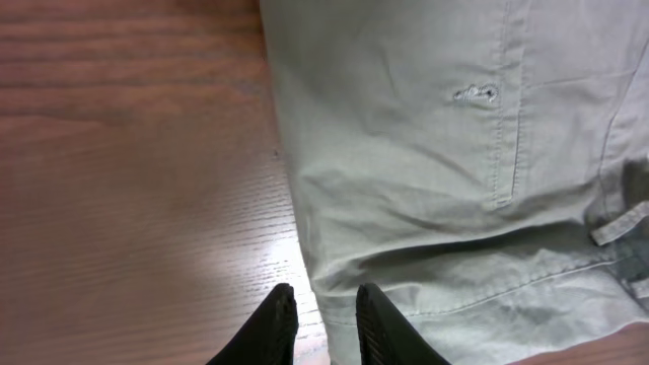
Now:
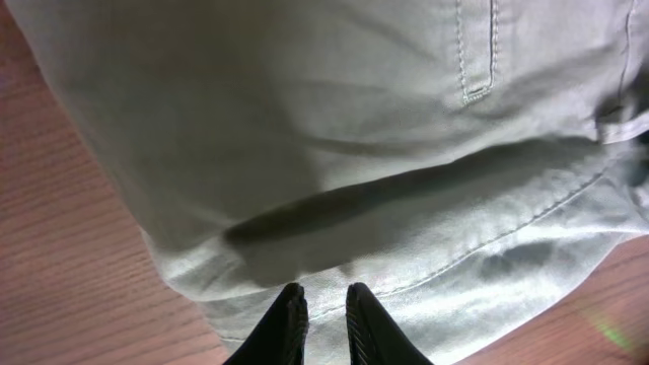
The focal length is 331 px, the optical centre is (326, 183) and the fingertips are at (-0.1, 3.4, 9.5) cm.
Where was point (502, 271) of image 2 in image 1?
[510, 318]
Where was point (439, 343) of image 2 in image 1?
[460, 358]
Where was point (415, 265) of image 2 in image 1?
[452, 297]
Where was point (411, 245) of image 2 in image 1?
[450, 284]
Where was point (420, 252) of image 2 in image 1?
[455, 289]
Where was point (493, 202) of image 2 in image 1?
[503, 266]
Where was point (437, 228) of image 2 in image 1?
[466, 276]
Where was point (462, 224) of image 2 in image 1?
[483, 276]
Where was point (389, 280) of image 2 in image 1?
[436, 304]
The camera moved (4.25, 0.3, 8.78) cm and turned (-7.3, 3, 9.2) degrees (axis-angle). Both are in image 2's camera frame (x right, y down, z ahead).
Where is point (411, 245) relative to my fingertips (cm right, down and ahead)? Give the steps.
Match in image 1: (450, 284)
Lens distortion: small
With the camera's turn undone = (450, 284) rotated by (7.3, -3, -9.2) degrees = (438, 220)
Parallax in x = 438 - 411 = 27 px
Pixels from centre = 438 - 326 = 112 px
Depth = (focal length × move right - pixels from centre × move ahead) / parallax = (331 × 4.25 - 112 × 8.78) / 27 = (1406.75 - 983.36) / 27 = 423.39 / 27 = 15.7 cm
Right of the camera = (x - centre x) × depth / focal length = (411 - 326) × 15.7 / 331 = 4.0 cm
Down from the camera = (y - centre y) × depth / focal length = (245 - 183) × 15.7 / 331 = 2.9 cm
Offset = (right, down, depth) - fingertips = (4.0, 2.9, 15.7) - (-0.1, 3.4, 9.5) = (4.1, -0.5, 6.2) cm
Between the fingers? no
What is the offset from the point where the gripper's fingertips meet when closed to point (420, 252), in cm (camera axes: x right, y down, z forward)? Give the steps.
Match in image 1: (455, 289)
Lens distortion: small, but there's too little parallax to triangulate reliably
Depth ≈ 15.1 cm
Right of the camera = (x - centre x) × depth / focal length = (420 - 326) × 15.1 / 331 = 4.3 cm
Down from the camera = (y - centre y) × depth / focal length = (252 - 183) × 15.1 / 331 = 3.1 cm
Offset = (right, down, depth) - fingertips = (4.3, 3.1, 15.1) - (-0.1, 3.4, 9.5) = (4.4, -0.3, 5.6) cm
Between the fingers? no
